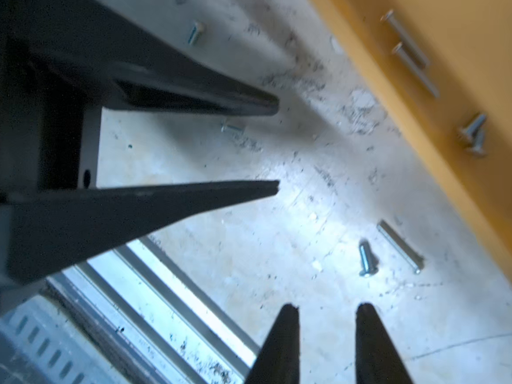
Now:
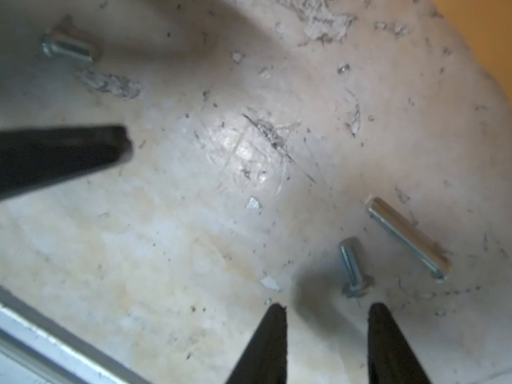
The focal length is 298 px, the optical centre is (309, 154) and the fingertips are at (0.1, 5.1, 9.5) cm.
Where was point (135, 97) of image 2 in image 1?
[258, 151]
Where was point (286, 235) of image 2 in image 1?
[329, 237]
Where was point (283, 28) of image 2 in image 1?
[340, 124]
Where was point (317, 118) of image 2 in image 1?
[354, 172]
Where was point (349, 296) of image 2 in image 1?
[363, 279]
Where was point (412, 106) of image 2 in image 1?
[406, 171]
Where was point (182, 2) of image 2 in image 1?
[290, 107]
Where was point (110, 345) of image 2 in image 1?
[215, 294]
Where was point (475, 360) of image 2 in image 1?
[439, 334]
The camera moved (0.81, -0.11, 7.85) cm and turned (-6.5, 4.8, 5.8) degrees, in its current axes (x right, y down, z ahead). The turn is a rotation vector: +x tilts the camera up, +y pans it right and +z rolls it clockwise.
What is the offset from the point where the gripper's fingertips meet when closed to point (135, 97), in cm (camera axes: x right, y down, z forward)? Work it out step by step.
Match in image 1: (258, 151)
Lens distortion: small
Corrected for the turn = (258, 151) rotated by (6.5, -4.8, -5.8) degrees = (230, 123)
Parallax in x = 230 - 135 = 95 px
Pixels from centre = 230 - 309 = -79 px
Depth = (focal length · move right - pixels from centre · move ahead) / parallax = (298 · 0.81 - (-79) · 7.85) / 95 = (241.38 - (-620.15)) / 95 = 861.53 / 95 = 9.1 cm
Right of the camera = (x - centre x) · depth / focal length = (135 - 309) · 9.1 / 298 = -5.3 cm
Down from the camera = (y - centre y) · depth / focal length = (97 - 154) · 9.1 / 298 = -1.7 cm
Offset = (right, down, depth) - fingertips = (-5.3, -1.7, 9.1) - (0.1, 5.1, 9.5) = (-5.4, -6.8, -0.4) cm
Between the fingers? no
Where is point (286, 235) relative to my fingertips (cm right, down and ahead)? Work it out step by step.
Match in image 1: (329, 237)
Lens distortion: small, but non-square pixels can throw off triangulation
Depth ≈ 10.0 cm
Right of the camera ≈ -0.8 cm
Down from the camera ≈ 2.5 cm
Offset = (right, down, depth) - fingertips = (-0.8, 2.5, 10.0) - (0.1, 5.1, 9.5) = (-0.9, -2.6, 0.5) cm
Between the fingers? no
